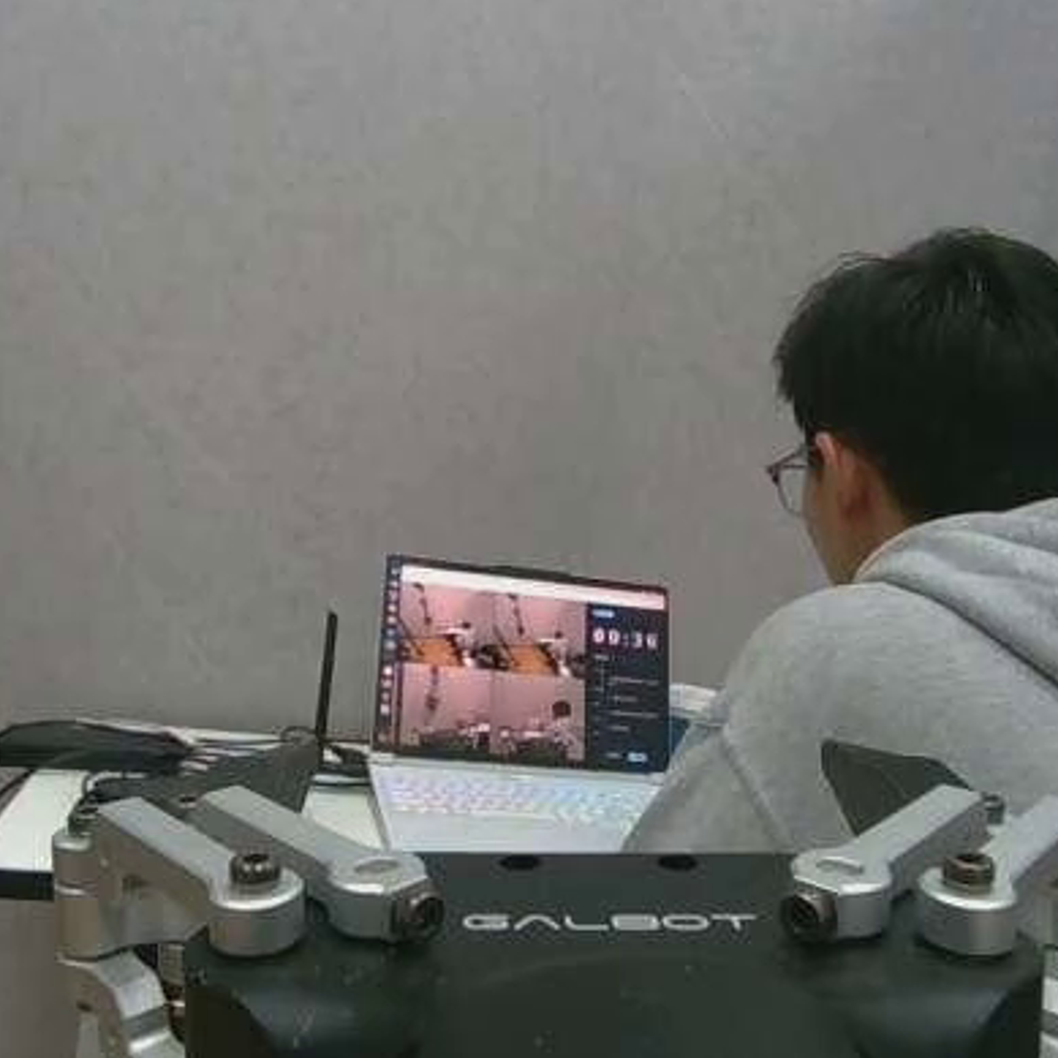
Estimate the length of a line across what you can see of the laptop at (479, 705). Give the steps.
Real span ≈ 33.5 cm
Opposite edges: (376, 701), (667, 715)
Span in the image = √((667 - 376)² + (715 - 701)²) = 291 px
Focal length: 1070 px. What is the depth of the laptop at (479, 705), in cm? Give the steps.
Distance = focal length · real span / span in the image = 1070 · 33.5 / 291 = 123.2 cm
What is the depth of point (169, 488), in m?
1.307
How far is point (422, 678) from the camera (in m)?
1.165
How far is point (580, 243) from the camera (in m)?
1.404
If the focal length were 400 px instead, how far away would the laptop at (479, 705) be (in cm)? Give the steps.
Distance = focal length · real span / span in the image = 400 · 33.5 / 291 = 46.0 cm
